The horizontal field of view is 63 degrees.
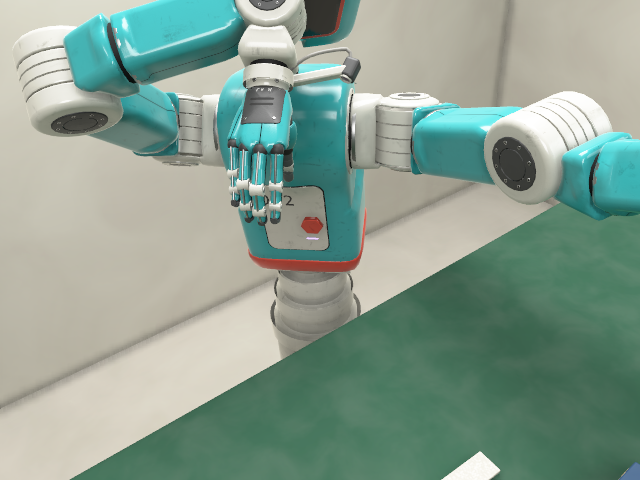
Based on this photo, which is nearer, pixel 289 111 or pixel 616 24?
pixel 289 111

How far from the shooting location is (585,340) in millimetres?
543

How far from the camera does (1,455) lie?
52.87 inches

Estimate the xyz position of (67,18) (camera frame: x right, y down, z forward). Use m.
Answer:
(-0.567, -0.498, 1.175)

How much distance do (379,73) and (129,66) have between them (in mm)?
1465

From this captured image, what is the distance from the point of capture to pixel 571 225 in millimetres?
725

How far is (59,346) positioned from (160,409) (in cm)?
35.4

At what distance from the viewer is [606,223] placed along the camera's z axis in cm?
72.4

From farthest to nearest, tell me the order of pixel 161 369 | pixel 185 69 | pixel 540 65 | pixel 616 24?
pixel 540 65, pixel 616 24, pixel 161 369, pixel 185 69

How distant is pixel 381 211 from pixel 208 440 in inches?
66.82

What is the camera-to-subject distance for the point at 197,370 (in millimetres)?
1549

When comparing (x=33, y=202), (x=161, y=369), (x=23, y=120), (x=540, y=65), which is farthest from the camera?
(x=540, y=65)

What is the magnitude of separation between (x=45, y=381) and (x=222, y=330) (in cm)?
52.5

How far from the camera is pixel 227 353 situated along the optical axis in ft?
5.250

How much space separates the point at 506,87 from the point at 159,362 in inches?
68.08

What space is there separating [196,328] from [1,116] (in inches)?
32.83

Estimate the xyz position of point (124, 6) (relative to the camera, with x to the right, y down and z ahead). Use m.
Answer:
(-0.461, -0.551, 1.234)

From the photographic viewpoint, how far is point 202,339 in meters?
1.658

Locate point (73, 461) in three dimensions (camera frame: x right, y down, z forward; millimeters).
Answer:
(-620, 557, 1316)

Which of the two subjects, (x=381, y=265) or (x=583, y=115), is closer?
(x=583, y=115)

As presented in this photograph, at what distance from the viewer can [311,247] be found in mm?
762

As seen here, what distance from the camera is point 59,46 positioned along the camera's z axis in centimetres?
45.4

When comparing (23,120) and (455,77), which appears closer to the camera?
(23,120)
